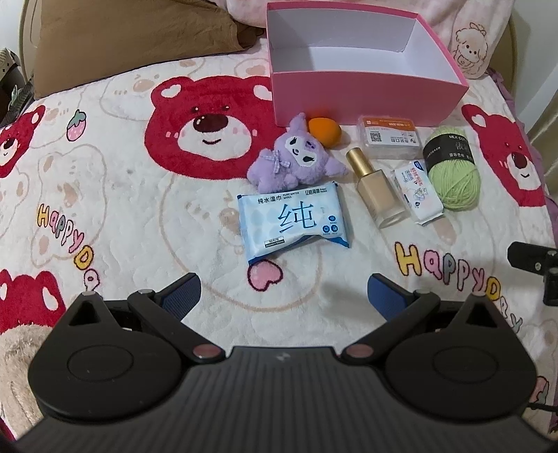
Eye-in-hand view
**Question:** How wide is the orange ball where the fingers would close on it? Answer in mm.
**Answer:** 51 millimeters.

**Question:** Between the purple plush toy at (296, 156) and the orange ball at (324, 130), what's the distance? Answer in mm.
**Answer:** 63 millimeters.

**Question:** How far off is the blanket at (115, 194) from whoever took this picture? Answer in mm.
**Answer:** 326 millimeters.

